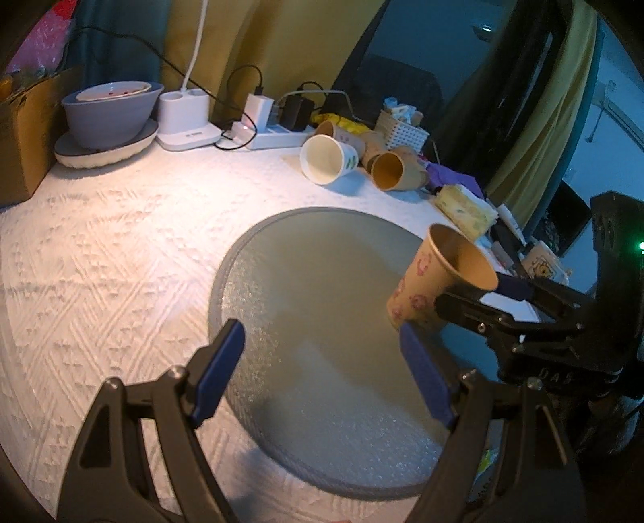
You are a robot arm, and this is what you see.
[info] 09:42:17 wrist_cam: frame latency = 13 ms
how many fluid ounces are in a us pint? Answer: there are 16 us fluid ounces in a us pint.
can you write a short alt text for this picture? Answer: a robot's view of a table with a white cloth, a round mat and several patterned cups.
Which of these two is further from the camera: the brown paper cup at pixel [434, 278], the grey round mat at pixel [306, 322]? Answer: The grey round mat
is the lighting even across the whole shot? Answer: no, darker on the right
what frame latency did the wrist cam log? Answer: it logged a frame latency of 13 ms.
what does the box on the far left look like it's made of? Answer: brown cardboard
